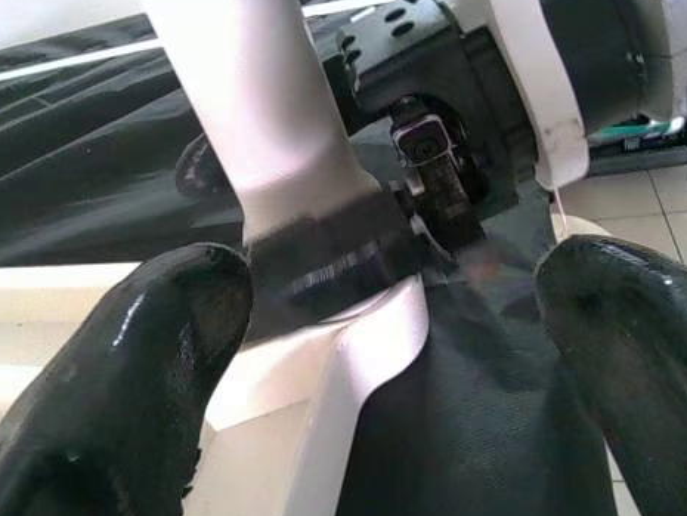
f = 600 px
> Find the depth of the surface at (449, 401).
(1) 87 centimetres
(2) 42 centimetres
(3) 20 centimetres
3
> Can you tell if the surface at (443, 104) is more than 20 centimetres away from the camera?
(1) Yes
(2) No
2
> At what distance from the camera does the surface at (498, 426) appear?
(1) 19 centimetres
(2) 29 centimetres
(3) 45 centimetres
1
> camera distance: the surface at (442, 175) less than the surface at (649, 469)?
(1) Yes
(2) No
2
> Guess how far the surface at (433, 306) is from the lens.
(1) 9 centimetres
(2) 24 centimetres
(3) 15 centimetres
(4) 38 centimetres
2
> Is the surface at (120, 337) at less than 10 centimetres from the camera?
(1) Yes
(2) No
1
